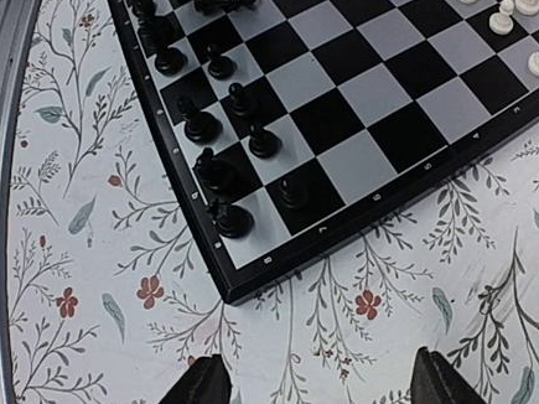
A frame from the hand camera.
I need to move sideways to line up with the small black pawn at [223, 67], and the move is 54 mm left.
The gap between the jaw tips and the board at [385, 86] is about 176 mm.
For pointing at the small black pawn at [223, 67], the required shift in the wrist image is up.
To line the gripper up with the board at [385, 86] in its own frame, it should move 42 mm right and 24 mm up.
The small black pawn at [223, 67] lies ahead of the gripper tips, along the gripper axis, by 189 mm.
